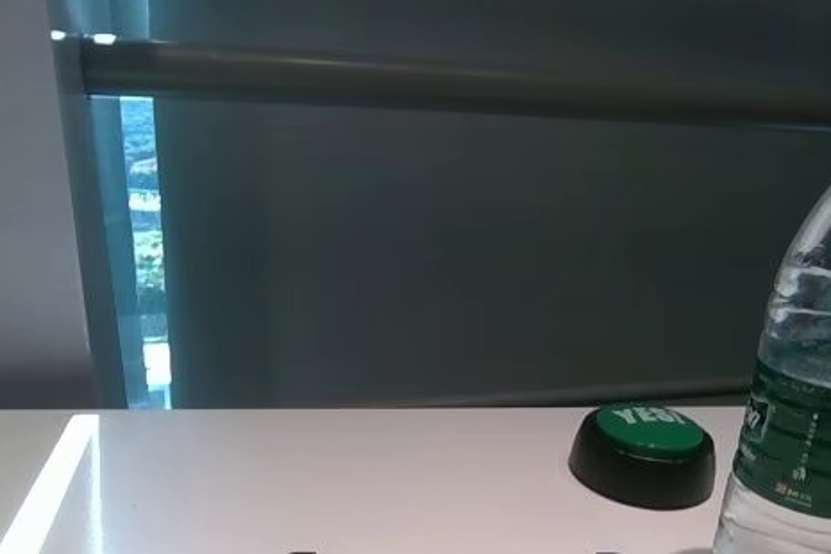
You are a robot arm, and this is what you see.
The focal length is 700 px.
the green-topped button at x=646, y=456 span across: 8 centimetres
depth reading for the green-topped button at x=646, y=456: 40 centimetres
